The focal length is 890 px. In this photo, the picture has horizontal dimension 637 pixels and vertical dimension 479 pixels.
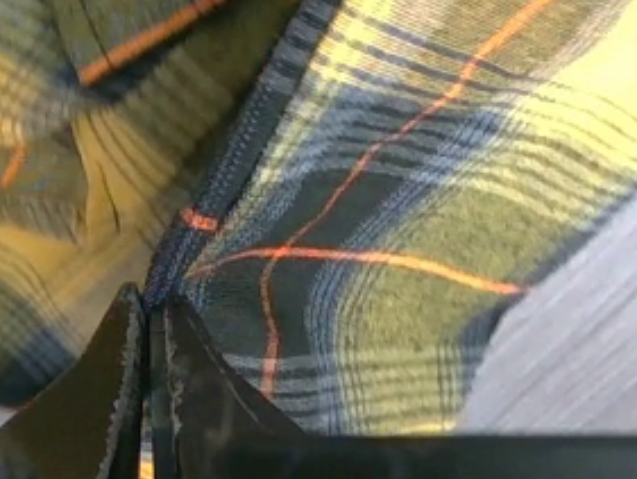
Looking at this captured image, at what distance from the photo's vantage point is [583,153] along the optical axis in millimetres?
193

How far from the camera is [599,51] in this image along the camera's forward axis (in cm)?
17.5

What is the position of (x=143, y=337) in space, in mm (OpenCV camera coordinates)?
(-24, 13, 121)

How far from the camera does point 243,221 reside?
155mm

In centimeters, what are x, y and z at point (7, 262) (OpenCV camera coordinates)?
(-7.5, 0.6, 20.9)

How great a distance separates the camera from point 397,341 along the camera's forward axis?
0.697 ft

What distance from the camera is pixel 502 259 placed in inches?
8.34

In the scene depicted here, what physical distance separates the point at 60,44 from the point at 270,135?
63mm

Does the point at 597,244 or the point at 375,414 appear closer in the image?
the point at 375,414

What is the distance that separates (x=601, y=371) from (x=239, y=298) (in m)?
0.135

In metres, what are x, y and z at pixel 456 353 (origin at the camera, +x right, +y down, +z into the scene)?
(0.033, 0.027, 0.226)

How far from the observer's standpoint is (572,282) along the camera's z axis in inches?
9.85

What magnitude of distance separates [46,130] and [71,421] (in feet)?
0.376

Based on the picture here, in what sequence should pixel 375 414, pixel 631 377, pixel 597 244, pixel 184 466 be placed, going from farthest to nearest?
pixel 631 377, pixel 597 244, pixel 375 414, pixel 184 466

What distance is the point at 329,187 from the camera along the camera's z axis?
0.168 meters

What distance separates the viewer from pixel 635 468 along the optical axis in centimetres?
3.7

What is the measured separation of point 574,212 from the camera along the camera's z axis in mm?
208

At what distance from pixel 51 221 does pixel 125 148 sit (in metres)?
0.028

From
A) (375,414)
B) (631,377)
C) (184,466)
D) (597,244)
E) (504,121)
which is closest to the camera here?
(184,466)

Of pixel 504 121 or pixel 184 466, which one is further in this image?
pixel 504 121

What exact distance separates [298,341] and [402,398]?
0.035 m

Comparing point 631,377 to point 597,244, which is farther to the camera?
point 631,377

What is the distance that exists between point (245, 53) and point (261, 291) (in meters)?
0.051
